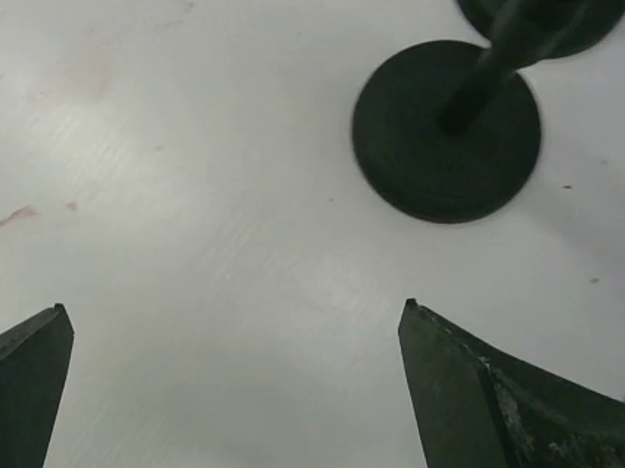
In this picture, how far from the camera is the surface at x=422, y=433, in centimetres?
Approximately 13 centimetres.

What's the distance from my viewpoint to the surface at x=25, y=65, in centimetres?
35 centimetres, roughly.

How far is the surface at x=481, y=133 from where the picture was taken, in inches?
Approximately 13 inches.

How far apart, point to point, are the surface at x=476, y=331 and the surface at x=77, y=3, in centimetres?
roughly 32 centimetres

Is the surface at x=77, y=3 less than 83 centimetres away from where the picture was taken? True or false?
True

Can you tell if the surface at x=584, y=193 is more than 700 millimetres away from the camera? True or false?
False

